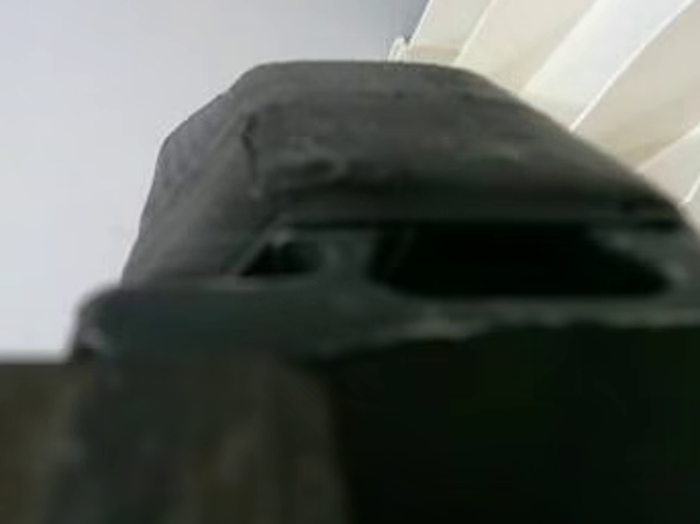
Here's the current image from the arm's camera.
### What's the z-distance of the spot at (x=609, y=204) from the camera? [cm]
7.5

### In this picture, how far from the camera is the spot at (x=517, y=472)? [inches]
2.6

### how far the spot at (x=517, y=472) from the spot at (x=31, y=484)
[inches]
1.4

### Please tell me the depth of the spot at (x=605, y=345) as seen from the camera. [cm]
6.8

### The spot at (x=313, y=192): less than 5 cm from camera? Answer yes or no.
No

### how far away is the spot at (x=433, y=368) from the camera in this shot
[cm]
5.3

